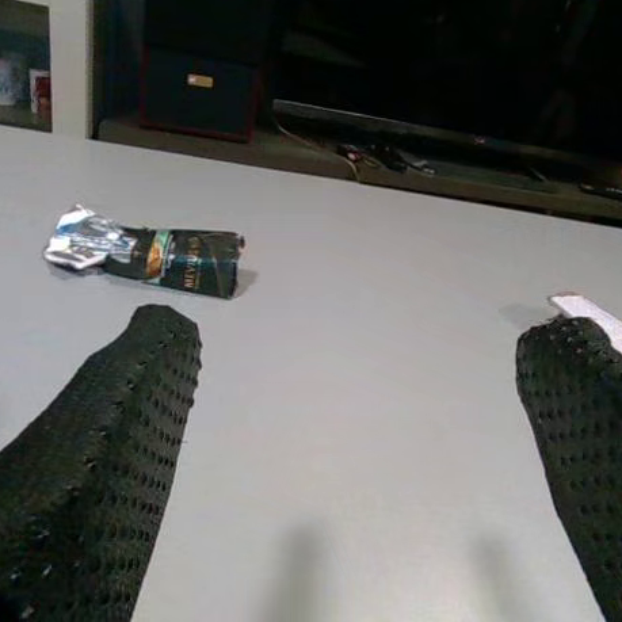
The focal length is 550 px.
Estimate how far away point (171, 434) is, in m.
0.086
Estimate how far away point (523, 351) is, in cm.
10.2
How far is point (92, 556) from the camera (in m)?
0.061
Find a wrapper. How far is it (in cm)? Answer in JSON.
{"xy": [182, 259], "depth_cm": 35.3}
